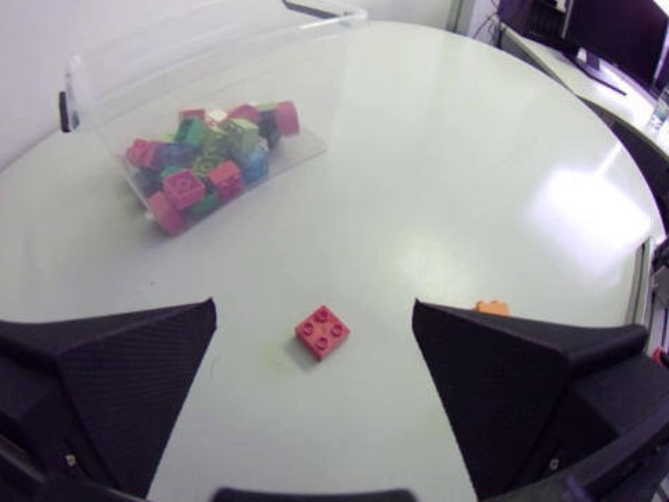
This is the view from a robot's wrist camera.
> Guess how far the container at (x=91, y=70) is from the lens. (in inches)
8.7
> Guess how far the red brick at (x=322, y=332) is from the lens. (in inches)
9.5
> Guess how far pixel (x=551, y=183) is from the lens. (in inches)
15.5
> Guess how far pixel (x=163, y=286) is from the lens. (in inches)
10.6
